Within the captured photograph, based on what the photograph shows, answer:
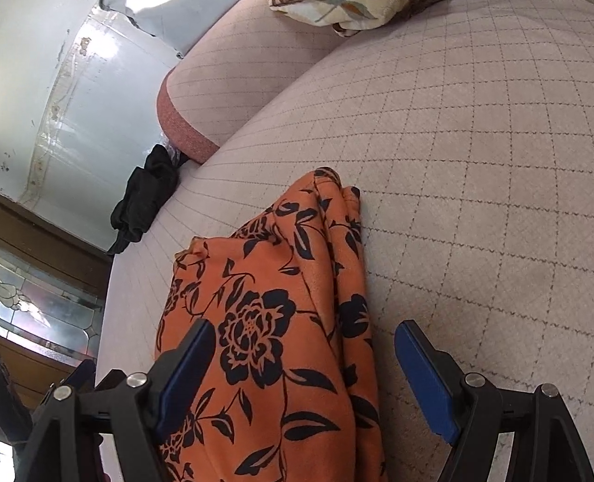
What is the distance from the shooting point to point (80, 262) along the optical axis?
3.322 ft

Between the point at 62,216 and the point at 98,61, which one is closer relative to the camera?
the point at 98,61

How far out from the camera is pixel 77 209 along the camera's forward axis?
1025 millimetres

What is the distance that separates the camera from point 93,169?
2.906ft

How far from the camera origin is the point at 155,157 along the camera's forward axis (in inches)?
25.66

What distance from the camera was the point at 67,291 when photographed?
0.92 meters

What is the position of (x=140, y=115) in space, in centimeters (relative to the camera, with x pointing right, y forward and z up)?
(-49.3, 74.4, 39.4)

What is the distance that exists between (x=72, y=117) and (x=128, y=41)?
1.170 feet

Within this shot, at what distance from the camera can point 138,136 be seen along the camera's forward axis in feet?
2.65

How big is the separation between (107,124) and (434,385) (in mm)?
1043

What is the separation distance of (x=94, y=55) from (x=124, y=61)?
4.35 inches

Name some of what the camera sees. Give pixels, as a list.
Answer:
- orange cloth (269, 316)

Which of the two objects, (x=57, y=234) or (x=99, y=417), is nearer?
(x=99, y=417)

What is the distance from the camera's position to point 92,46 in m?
0.51

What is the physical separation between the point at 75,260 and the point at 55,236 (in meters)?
0.15

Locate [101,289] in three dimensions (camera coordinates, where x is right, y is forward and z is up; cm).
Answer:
(-86.9, 105.4, -21.6)

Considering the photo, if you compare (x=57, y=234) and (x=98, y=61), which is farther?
(x=57, y=234)

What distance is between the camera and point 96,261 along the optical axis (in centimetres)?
108.2
